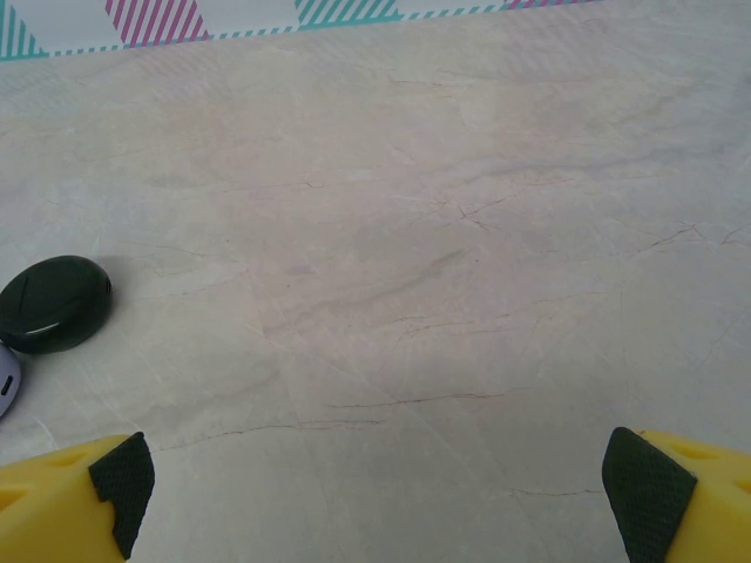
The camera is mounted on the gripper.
The black disc at (55, 304) lies roughly 17.8 centimetres from the fingertips.
